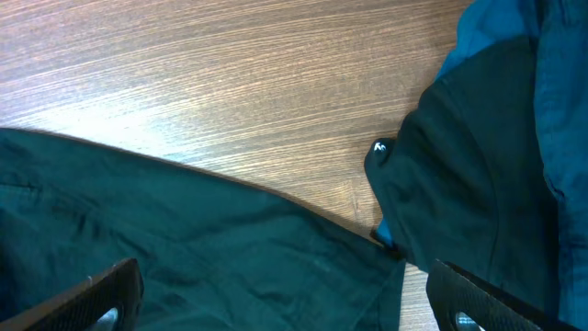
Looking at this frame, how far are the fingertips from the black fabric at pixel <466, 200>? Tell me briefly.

0.224 meters from the fingertips.

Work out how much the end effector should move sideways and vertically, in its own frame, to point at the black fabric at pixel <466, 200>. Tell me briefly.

Move 0.152 meters right and 0.065 meters down.

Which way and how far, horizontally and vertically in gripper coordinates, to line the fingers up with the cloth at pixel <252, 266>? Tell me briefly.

The gripper should go 0.040 meters left and 0.146 meters down.

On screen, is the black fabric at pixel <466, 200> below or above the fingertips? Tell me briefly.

In the picture, the black fabric at pixel <466, 200> is above the fingertips.

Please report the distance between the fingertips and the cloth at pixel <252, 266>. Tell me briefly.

Looks like 0.218 meters.

